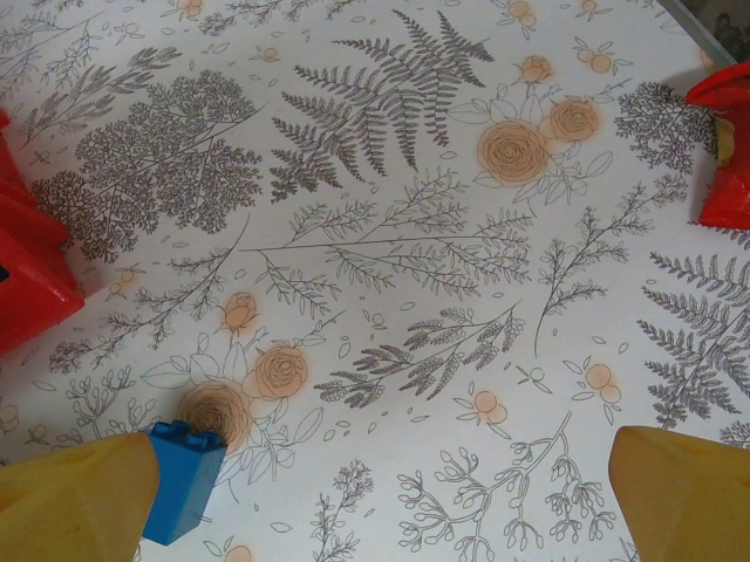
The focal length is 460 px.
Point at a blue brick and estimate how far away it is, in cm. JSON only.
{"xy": [182, 480], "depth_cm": 19.3}
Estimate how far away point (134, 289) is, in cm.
24.8
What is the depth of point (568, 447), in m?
0.22
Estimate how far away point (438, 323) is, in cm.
23.7
